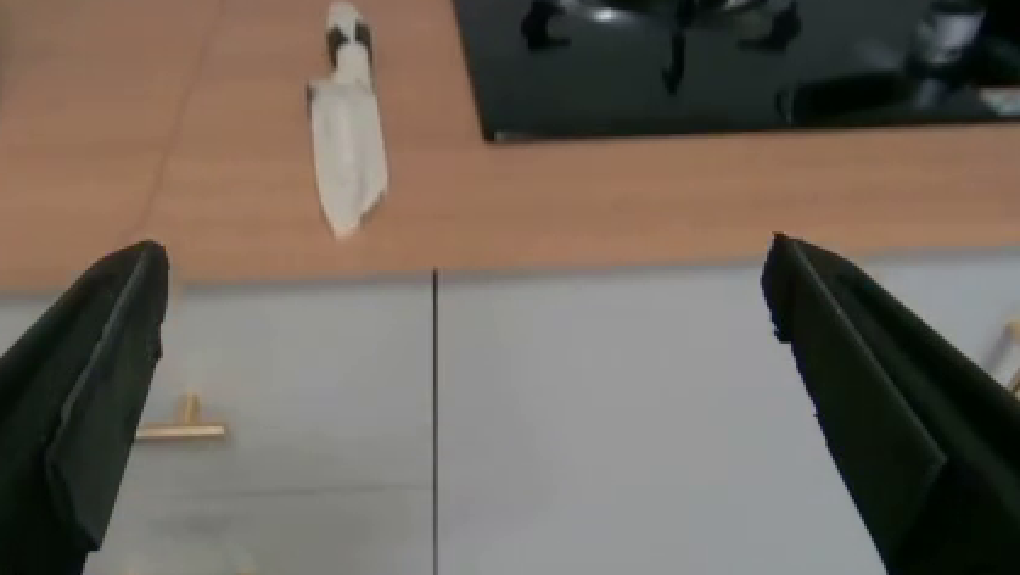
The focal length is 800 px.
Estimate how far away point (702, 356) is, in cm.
49.8
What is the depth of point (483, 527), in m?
0.637
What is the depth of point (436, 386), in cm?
50.8
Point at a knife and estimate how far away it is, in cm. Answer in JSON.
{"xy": [346, 118], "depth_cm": 48.3}
